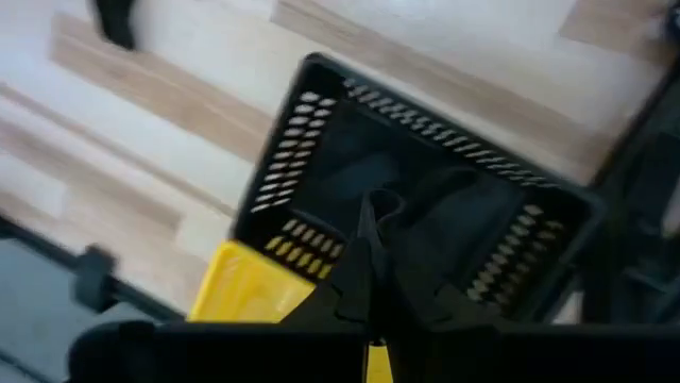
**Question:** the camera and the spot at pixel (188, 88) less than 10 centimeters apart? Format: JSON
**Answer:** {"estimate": false}

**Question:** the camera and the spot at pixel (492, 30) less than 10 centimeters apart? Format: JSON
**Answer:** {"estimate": false}

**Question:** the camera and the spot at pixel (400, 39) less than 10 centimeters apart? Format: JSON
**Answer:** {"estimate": false}

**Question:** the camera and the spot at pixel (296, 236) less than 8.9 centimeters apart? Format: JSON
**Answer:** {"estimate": false}

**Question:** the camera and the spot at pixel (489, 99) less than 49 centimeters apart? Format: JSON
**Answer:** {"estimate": true}

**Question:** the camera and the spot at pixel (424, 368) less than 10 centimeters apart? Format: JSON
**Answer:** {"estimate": true}

